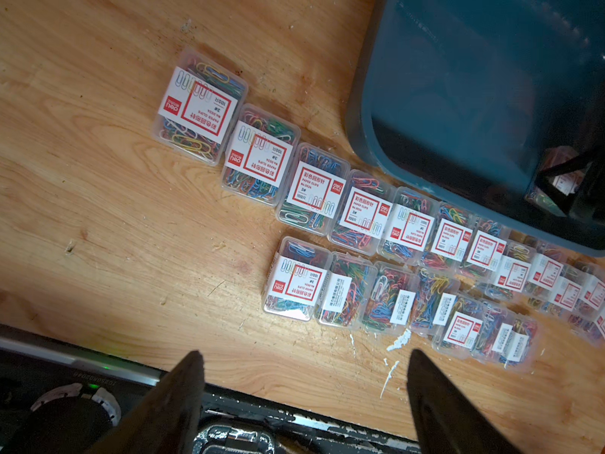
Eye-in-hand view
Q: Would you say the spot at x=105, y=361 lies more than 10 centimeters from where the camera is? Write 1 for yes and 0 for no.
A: 1
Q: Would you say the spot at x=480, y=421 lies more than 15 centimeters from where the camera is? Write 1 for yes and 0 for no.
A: 0
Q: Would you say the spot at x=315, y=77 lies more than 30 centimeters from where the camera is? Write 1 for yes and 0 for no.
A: 0
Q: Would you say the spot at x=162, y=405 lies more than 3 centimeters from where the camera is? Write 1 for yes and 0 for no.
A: 1
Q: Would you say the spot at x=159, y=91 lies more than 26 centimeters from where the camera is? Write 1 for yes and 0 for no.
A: 0
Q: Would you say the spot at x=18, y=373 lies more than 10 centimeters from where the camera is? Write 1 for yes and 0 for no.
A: 1
